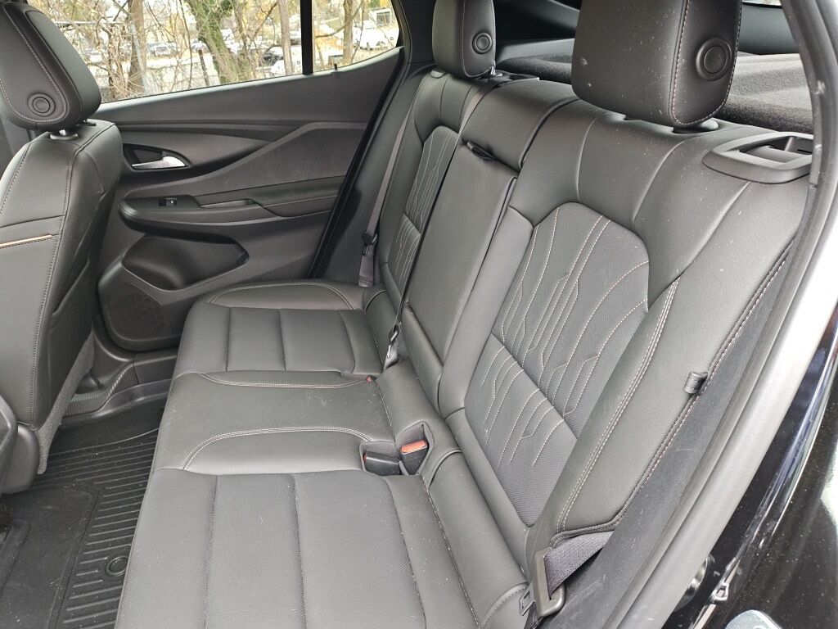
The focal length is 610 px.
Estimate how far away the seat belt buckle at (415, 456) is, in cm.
108.3
